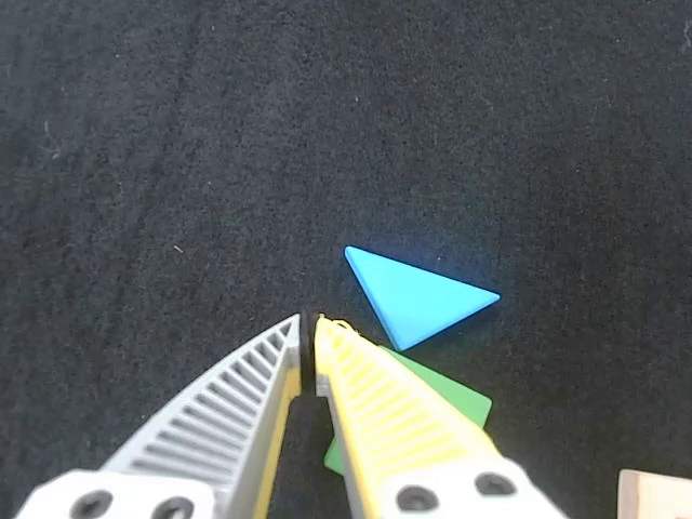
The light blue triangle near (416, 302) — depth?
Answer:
0.141m
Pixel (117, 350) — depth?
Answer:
0.140m
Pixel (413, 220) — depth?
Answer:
0.153m
